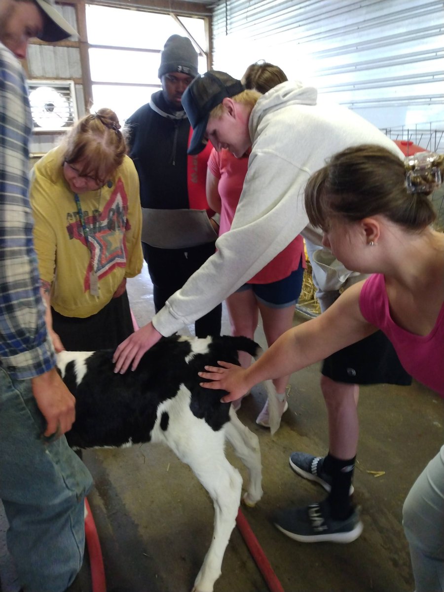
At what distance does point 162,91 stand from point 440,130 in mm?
2832

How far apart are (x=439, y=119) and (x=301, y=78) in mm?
2460

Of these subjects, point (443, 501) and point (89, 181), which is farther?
point (89, 181)

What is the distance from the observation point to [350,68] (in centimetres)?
483

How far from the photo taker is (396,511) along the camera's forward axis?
75.9 inches

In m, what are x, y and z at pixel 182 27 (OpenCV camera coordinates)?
(-0.78, -5.24, 7.97)

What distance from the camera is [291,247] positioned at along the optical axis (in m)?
2.06

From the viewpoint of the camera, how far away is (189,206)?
8.12ft

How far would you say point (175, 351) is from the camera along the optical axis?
1582mm

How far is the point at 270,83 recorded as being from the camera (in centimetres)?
193

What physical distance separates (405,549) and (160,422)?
47.5 inches

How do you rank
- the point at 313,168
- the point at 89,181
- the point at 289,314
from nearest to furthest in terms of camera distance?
1. the point at 313,168
2. the point at 89,181
3. the point at 289,314

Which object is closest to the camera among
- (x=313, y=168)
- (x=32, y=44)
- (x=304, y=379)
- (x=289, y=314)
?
(x=313, y=168)

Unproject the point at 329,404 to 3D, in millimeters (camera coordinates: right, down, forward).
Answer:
(467, 473, 1775)

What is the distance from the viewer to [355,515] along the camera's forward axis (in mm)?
1817

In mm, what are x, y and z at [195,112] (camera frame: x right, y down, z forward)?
(-108, -739, 1641)

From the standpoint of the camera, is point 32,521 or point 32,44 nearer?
point 32,521

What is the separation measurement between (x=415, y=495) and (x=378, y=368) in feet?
1.58

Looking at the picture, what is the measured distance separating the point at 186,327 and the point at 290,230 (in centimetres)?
256

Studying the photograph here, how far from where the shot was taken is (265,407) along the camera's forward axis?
2574 mm

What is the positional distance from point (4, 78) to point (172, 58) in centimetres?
169

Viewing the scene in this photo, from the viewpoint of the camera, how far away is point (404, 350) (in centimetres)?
116

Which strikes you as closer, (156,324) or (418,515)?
(418,515)
